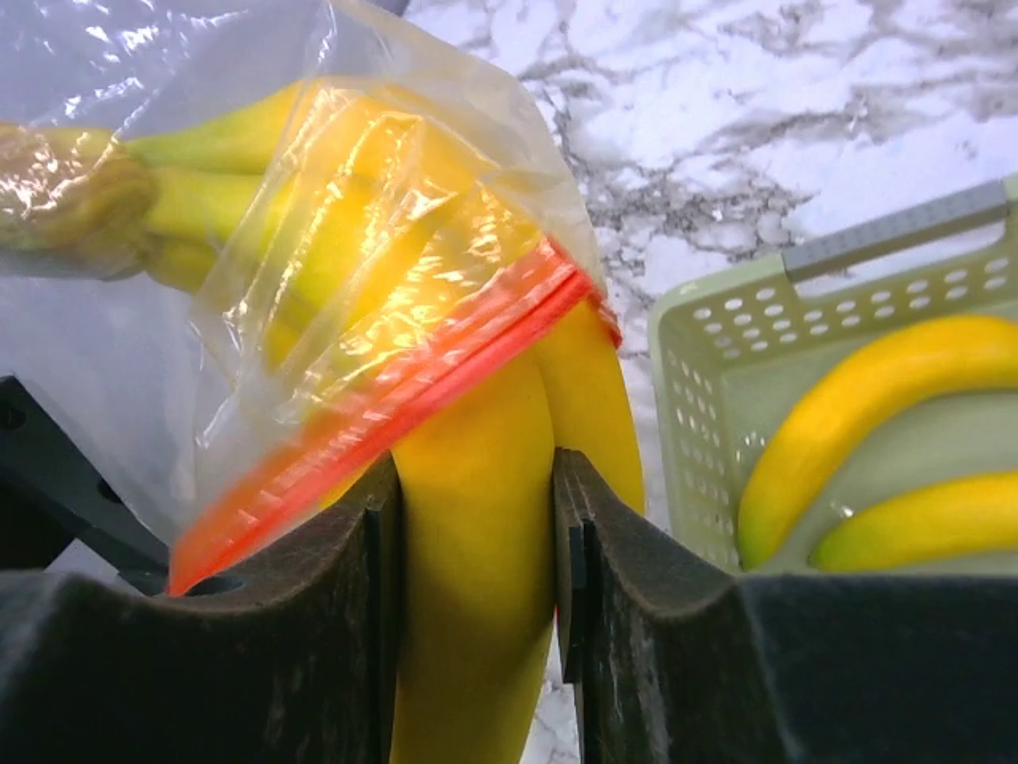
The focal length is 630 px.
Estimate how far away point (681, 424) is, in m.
0.283
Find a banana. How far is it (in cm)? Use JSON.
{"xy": [966, 516], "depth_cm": 24.4}
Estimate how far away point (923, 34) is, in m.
0.347
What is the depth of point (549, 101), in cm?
50.6
